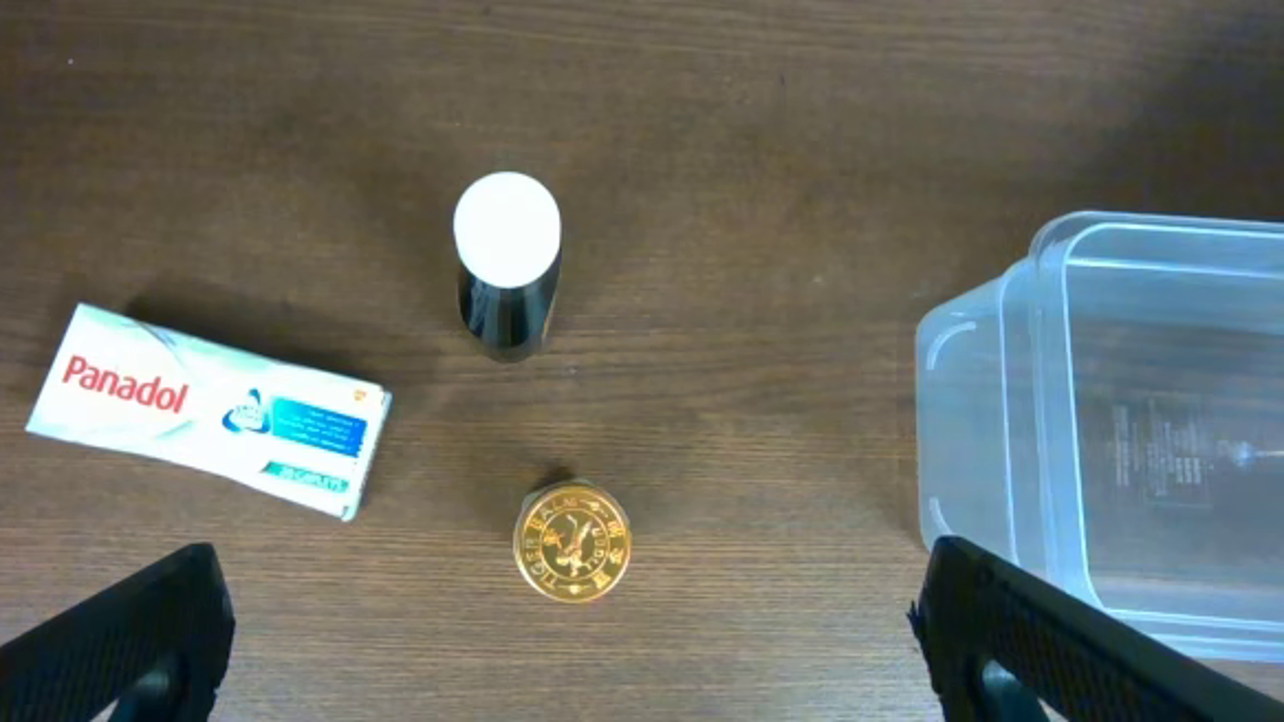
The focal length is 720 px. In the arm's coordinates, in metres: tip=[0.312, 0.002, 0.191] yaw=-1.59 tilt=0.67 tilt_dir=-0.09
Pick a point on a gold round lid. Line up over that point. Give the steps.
Gold round lid: at (571, 527)
Where the gripper would land: (552, 521)
Error right in the picture ~ 0.007 m
Error up in the picture ~ -0.002 m
Picture right, in the arm's axes = (cos(yaw), sin(yaw)) = (cos(-1.59), sin(-1.59)) = (-0.019, -1.000)
Picture up, in the arm's axes = (-sin(yaw), cos(yaw)) = (1.000, -0.019)
Move = error right * picture right + error up * picture up = 0.007 * (-0.019, -1.000) + (-0.002) * (1.000, -0.019) = (-0.002, -0.007) m
Goal = tip + move = (0.312, 0.002) + (-0.002, -0.007) = (0.310, -0.005) m
Length of the move = sqrt((-0.002)**2 + (-0.007)**2) = 0.007 m
Lined up already (within 0.02 m)? 0.007 < 0.02, so yes
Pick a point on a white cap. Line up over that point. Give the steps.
White cap: at (507, 212)
Where the gripper would land: (552, 521)
Error right in the picture ~ -0.016 m
Error up in the picture ~ 0.087 m
Picture right, in the arm's axes = (cos(yaw), sin(yaw)) = (cos(-1.59), sin(-1.59)) = (-0.019, -1.000)
Picture up, in the arm's axes = (-sin(yaw), cos(yaw)) = (1.000, -0.019)
Move = error right * picture right + error up * picture up = -0.016 * (-0.019, -1.000) + 0.087 * (1.000, -0.019) = (0.087, 0.014) m
Goal = tip + move = (0.312, 0.002) + (0.087, 0.014) = (0.399, 0.016) m
Length of the move = sqrt(0.087**2 + 0.014**2) = 0.088 m
Lined up already (within 0.02 m)? 0.088 >= 0.02, so no
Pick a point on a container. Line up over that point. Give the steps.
Container: at (1100, 362)
Where the gripper would land: (552, 521)
Error right in the picture ~ 0.249 m
Error up in the picture ~ 0.070 m
Picture right, in the arm's axes = (cos(yaw), sin(yaw)) = (cos(-1.59), sin(-1.59)) = (-0.019, -1.000)
Picture up, in the arm's axes = (-sin(yaw), cos(yaw)) = (1.000, -0.019)
Move = error right * picture right + error up * picture up = 0.249 * (-0.019, -1.000) + 0.070 * (1.000, -0.019) = (0.065, -0.250) m
Goal = tip + move = (0.312, 0.002) + (0.065, -0.250) = (0.377, -0.248) m
Length of the move = sqrt(0.065**2 + (-0.250)**2) = 0.258 m
Lined up already (within 0.02 m)? 0.258 >= 0.02, so no
